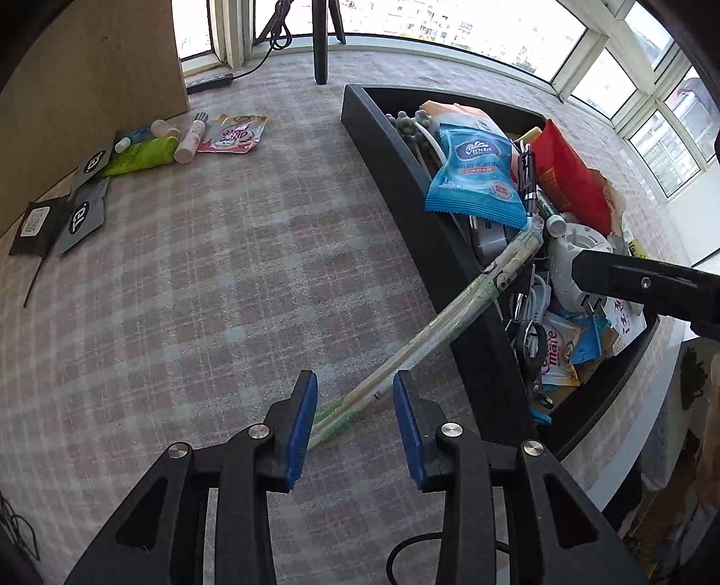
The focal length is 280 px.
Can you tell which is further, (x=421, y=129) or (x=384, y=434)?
(x=421, y=129)

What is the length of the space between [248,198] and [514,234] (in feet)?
0.621

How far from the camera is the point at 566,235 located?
0.518ft

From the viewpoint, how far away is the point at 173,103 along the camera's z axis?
20.1 cm

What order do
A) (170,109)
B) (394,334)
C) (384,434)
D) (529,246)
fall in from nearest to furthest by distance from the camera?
(529,246), (384,434), (394,334), (170,109)

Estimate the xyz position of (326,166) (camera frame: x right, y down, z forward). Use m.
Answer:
(-0.025, -0.118, 0.213)

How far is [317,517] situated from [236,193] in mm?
237

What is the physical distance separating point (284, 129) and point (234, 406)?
0.796 ft

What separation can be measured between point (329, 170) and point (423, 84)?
25.7 cm

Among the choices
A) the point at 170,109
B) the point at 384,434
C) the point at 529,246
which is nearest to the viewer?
the point at 529,246

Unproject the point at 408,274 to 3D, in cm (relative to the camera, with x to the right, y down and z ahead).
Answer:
(3.7, -2.2, 19.2)

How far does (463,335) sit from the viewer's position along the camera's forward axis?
160 mm

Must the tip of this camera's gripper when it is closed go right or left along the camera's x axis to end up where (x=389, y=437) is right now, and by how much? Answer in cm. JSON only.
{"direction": "right", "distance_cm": 2.1}

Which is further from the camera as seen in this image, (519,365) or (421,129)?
(421,129)

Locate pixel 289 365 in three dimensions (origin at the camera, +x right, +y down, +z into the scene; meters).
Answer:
(-0.040, 0.035, 0.160)

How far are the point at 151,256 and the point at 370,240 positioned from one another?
0.548 feet

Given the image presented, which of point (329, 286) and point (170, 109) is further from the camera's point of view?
point (170, 109)

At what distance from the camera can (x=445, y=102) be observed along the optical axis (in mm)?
228

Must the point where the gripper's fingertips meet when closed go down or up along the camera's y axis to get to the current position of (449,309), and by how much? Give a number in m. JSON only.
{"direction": "up", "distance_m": 0.033}

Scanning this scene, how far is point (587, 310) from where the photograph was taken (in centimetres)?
13.7

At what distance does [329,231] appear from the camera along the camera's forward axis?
0.630ft

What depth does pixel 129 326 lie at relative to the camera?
148 mm

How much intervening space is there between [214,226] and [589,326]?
301mm

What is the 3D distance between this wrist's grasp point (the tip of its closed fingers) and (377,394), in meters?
0.016

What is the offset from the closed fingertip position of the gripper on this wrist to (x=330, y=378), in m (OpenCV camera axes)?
(-0.015, 0.009, 0.031)

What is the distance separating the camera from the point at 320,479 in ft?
0.464

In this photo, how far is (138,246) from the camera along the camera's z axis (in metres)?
0.166
